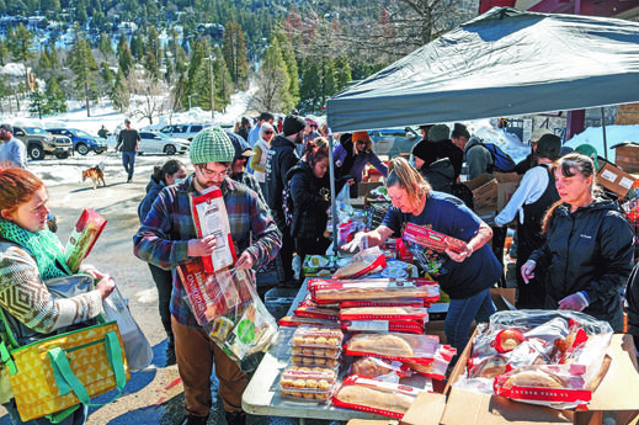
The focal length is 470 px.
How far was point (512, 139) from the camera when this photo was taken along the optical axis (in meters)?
19.7

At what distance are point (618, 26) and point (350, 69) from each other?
70859 millimetres

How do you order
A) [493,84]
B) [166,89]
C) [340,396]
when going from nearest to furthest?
[340,396], [493,84], [166,89]

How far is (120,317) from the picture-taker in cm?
242

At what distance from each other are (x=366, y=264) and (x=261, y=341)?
2.53 ft

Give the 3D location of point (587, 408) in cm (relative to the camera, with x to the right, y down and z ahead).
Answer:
(95, 69, 169)

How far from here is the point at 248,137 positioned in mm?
11307

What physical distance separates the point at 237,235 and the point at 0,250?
1.23 metres

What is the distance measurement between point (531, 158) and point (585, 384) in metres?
4.78

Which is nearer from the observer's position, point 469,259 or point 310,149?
point 469,259

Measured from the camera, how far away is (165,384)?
3.94 metres

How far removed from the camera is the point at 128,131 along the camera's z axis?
14.5 metres

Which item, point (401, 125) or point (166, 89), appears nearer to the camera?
point (401, 125)

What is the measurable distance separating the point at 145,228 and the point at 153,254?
0.22 m

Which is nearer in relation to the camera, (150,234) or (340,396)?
(340,396)

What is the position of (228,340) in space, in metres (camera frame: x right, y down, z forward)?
(-0.50, 0.71, 2.63)

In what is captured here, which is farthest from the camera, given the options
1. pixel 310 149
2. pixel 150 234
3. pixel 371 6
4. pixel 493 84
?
pixel 371 6

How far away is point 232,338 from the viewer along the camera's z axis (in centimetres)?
264

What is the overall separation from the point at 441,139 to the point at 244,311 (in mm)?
4148

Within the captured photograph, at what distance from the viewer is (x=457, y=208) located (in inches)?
122

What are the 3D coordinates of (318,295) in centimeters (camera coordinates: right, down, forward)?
(-1, 47, 273)

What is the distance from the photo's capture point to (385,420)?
194 cm

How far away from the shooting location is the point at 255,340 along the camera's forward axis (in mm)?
2692
